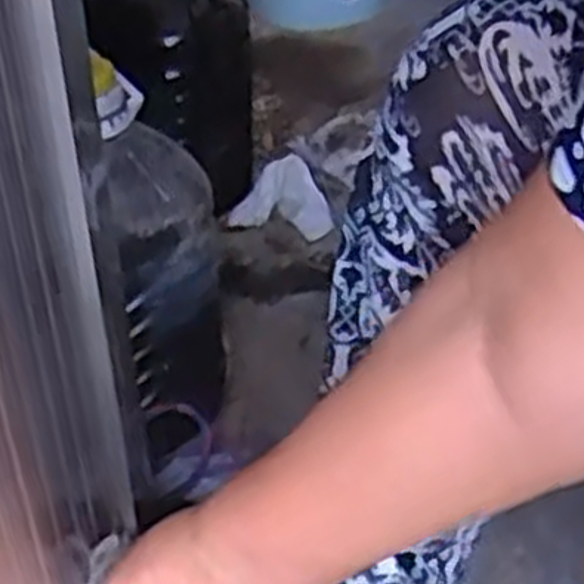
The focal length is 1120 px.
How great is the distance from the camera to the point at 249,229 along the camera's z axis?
44.50 inches

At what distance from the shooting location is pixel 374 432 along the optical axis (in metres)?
0.462

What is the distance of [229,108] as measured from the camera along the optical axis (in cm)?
109.2

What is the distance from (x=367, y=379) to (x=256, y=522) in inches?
3.66

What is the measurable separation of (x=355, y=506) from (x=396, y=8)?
1175mm

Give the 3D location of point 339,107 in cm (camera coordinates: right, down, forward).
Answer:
(5.6, -21.7, 130.4)

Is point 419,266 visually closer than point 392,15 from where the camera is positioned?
Yes

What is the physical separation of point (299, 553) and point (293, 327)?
0.527m

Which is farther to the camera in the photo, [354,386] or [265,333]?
[265,333]

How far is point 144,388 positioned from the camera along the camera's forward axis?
0.862 meters

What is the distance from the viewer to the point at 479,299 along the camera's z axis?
1.417 ft

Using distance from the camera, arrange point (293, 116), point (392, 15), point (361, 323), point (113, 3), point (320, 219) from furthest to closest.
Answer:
point (392, 15)
point (293, 116)
point (320, 219)
point (113, 3)
point (361, 323)

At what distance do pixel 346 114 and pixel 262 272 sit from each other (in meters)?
0.268

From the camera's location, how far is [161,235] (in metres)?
0.789

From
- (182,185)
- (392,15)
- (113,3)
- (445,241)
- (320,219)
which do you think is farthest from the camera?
(392,15)

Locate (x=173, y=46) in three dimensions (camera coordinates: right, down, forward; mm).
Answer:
(-108, -223, 1003)

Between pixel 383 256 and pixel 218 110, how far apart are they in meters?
0.552

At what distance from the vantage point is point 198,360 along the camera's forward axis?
2.915ft

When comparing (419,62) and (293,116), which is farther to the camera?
(293,116)

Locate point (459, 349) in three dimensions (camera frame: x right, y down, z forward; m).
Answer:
(0.064, 0.022, 0.434)

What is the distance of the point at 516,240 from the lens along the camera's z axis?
409 mm

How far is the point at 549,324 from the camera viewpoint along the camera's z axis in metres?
0.392
